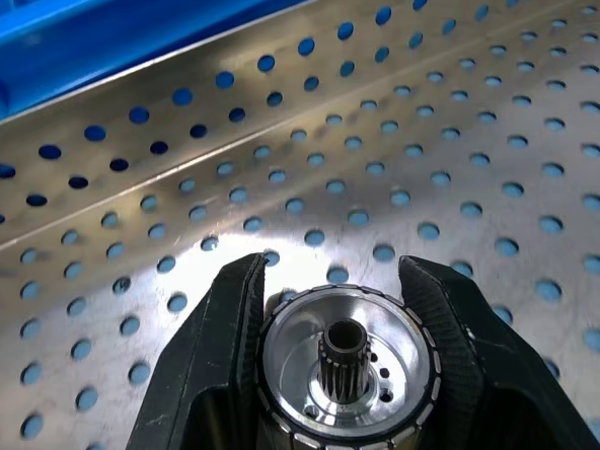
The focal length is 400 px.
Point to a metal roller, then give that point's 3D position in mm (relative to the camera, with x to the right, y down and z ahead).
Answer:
(345, 367), at (8, 26, 73)

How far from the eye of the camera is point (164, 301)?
12.4cm

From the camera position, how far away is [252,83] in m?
0.146

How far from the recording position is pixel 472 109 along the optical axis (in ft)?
0.520

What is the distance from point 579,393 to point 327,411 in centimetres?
6.8

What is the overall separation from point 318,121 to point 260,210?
0.155ft

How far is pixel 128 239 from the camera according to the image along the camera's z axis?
0.138 metres

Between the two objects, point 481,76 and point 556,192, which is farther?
point 481,76

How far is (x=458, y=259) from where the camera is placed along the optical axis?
0.407ft

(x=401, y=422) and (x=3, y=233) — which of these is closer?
(x=401, y=422)

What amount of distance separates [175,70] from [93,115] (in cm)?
3.0

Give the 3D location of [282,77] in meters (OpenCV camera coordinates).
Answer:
(-0.007, -0.056, 0.150)

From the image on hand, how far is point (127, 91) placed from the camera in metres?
0.127

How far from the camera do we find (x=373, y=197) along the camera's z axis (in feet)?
0.459

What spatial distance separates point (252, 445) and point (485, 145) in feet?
0.423

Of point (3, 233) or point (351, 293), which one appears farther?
point (3, 233)

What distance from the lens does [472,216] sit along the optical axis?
0.131 metres

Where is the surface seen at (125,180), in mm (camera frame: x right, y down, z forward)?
(-65, -16, 145)
